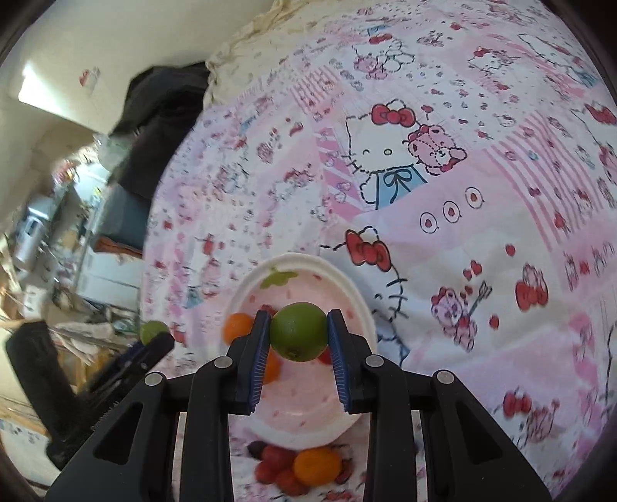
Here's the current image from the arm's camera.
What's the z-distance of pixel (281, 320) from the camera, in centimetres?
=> 11.9 centimetres.
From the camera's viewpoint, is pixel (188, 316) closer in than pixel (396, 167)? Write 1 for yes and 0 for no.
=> 0
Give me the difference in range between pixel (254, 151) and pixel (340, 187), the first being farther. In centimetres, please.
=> 14.6 centimetres.
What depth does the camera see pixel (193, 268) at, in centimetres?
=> 38.0 centimetres.
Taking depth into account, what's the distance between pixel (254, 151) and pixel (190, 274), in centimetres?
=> 23.6 centimetres.
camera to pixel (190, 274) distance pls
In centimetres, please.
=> 37.4 centimetres.
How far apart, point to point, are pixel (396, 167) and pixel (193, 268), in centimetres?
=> 34.4 centimetres.
